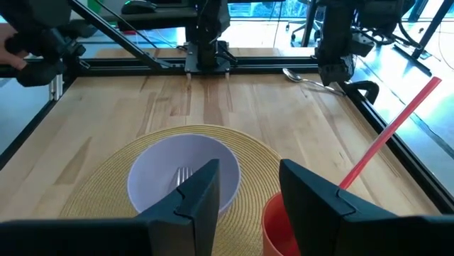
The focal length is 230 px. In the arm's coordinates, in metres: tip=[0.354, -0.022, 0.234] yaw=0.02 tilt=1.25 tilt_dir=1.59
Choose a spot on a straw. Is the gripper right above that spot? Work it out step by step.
Straw: at (390, 130)
Where the gripper would land: below the image
Gap right in the image ≈ 0.132 m
Gap up in the image ≈ 0.085 m
Image right, in the arm's axes = (cos(yaw), sin(yaw)) = (cos(0.02), sin(0.02)) = (1.000, 0.020)
Image up, in the arm's axes = (-sin(yaw), cos(yaw)) = (-0.020, 1.000)
Move = gap right × image right + gap up × image up = 0.132 × (1.000, 0.020) + 0.085 × (-0.020, 1.000) = (0.130, 0.088) m
Target = tip + move = (0.354, -0.022) + (0.130, 0.088) = (0.484, 0.066) m
Distance to move = √(0.130² + 0.088²) = 0.157 m
Lined up (within 0.02 m)? 0.157 ≥ 0.02, so no
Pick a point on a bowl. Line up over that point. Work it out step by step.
Bowl: at (183, 150)
Where the gripper would land: below the image
Gap right in the image ≈ -0.085 m
Gap up in the image ≈ 0.186 m
Image right, in the arm's axes = (cos(yaw), sin(yaw)) = (cos(0.02), sin(0.02)) = (1.000, 0.020)
Image up, in the arm's axes = (-sin(yaw), cos(yaw)) = (-0.020, 1.000)
Move = gap right × image right + gap up × image up = -0.085 × (1.000, 0.020) + 0.186 × (-0.020, 1.000) = (-0.089, 0.184) m
Target = tip + move = (0.354, -0.022) + (-0.089, 0.184) = (0.265, 0.162) m
Distance to move = √((-0.089)² + 0.184²) = 0.204 m
Lined up already (within 0.02 m)? 0.204 ≥ 0.02, so no
